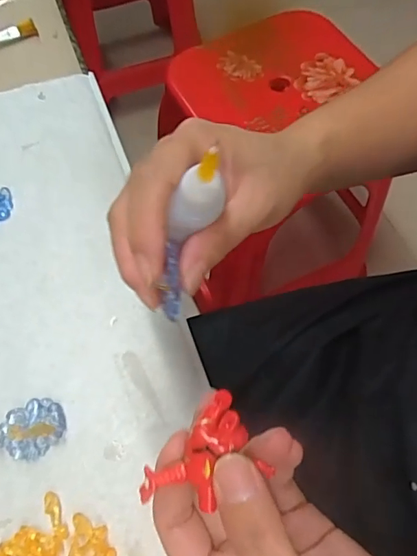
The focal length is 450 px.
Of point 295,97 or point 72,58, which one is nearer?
point 72,58

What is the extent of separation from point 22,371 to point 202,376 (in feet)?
0.350

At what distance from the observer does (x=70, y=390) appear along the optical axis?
254mm

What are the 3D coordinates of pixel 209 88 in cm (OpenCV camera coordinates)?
(0.0, -28.5, 70.4)

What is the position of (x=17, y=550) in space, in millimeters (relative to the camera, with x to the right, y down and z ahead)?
(-95, 135, 212)

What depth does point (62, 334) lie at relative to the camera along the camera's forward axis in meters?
0.270

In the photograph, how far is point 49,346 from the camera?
0.873 feet

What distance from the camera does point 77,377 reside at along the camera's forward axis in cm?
25.8

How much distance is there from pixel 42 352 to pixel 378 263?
2.993 feet

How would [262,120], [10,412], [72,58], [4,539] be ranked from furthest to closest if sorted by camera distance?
[262,120] → [72,58] → [10,412] → [4,539]

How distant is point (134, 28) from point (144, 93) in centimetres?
35.3

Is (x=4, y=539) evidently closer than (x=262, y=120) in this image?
Yes

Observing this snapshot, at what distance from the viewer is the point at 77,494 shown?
228 millimetres

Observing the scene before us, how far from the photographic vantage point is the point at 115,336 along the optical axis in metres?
0.270

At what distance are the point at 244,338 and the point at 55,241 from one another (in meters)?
0.178

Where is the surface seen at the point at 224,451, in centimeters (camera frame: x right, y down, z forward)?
(0.6, 6.0, 15.5)

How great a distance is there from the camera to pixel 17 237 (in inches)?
11.96

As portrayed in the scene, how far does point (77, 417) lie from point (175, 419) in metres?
0.056

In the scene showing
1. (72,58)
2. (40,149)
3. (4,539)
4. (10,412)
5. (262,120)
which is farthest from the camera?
(262,120)

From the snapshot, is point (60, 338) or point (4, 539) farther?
point (60, 338)

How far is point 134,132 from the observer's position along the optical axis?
1315 millimetres

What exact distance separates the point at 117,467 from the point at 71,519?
0.034m

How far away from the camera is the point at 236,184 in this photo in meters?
0.206
